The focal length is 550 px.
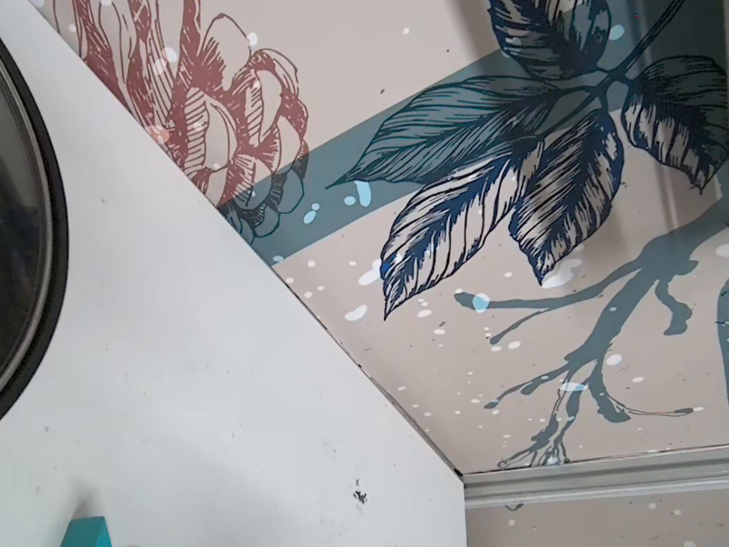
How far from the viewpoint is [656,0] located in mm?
414

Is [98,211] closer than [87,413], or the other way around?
[87,413]

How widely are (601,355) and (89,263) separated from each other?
1.914 feet

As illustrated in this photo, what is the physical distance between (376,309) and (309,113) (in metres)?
0.243

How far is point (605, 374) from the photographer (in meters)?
0.718

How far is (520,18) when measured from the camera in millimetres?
416

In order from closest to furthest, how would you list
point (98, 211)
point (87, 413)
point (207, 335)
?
point (87, 413)
point (98, 211)
point (207, 335)

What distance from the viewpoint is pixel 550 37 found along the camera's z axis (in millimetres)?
427

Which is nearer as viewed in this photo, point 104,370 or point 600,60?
point 104,370

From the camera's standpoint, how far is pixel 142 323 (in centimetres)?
35.8

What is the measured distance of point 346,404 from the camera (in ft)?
1.972

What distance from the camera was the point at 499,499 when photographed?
0.917 m

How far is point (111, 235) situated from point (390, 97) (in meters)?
0.235

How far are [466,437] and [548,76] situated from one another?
541mm

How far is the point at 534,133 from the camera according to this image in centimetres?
48.3

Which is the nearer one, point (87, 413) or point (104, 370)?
point (87, 413)

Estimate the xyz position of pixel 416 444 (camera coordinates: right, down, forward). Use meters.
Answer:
(0.066, 0.221, 0.756)

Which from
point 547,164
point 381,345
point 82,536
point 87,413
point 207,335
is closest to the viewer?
point 82,536

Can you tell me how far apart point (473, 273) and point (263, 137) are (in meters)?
0.257

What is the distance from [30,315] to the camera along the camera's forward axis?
157 millimetres

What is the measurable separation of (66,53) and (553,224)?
16.87 inches

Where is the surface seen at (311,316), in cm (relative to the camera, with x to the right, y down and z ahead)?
(-6.0, 4.4, 58.2)

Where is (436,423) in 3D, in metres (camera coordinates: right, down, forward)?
(0.100, 0.209, 0.818)
